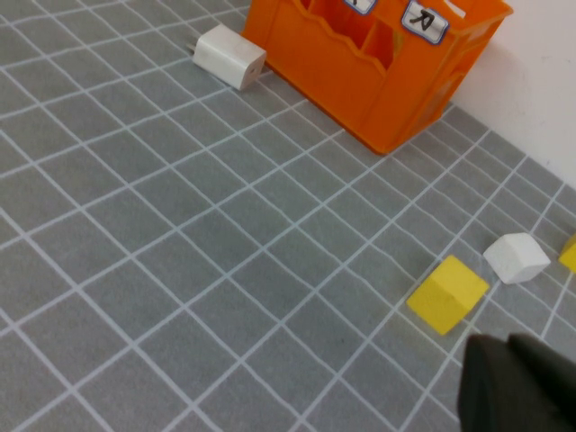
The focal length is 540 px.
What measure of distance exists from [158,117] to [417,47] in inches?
8.79

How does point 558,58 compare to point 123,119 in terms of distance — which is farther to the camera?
point 558,58

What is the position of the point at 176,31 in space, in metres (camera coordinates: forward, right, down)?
(0.532, -0.106, -0.190)

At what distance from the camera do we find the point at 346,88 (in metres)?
0.517

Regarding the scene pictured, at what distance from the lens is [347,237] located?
43.0 cm

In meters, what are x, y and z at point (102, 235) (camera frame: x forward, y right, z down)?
(0.350, -0.118, 0.004)

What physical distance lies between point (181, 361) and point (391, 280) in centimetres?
17.8

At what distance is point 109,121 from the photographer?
0.420m

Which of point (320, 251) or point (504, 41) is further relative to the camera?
point (504, 41)

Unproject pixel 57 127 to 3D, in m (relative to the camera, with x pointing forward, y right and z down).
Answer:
(0.398, -0.165, -0.073)

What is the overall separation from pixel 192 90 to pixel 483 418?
430mm

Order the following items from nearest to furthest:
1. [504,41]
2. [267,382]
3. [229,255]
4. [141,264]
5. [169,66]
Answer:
[267,382], [141,264], [229,255], [169,66], [504,41]

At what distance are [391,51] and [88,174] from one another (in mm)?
286

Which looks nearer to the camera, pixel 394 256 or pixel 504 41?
pixel 394 256

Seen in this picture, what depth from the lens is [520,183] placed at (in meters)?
0.576

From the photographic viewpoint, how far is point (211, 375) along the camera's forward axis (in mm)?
314

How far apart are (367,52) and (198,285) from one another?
0.903 ft

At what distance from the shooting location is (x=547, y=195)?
57.8cm

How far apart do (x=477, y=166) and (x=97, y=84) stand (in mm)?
375

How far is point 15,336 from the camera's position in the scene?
0.291 metres

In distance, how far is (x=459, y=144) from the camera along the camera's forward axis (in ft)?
1.914

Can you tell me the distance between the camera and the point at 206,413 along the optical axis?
11.78 inches

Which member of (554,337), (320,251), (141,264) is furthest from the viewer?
(554,337)
